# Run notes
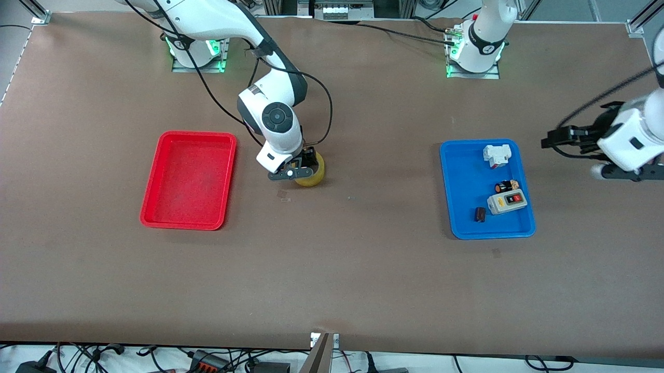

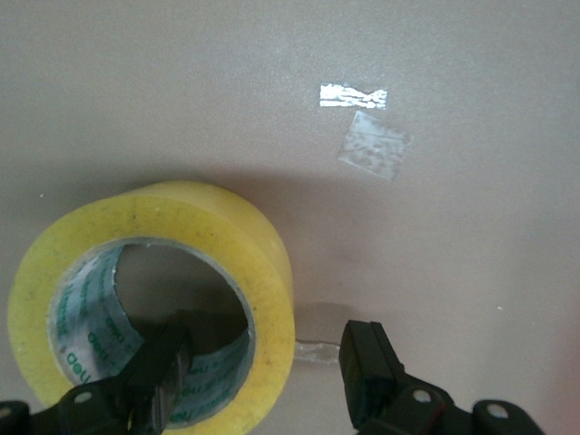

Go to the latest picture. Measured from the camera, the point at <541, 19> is 155 mm away.
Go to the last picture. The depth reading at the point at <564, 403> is 198 mm.
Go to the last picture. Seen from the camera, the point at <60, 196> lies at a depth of 168 mm.
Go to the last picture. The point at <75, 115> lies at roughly 160 mm from the camera.
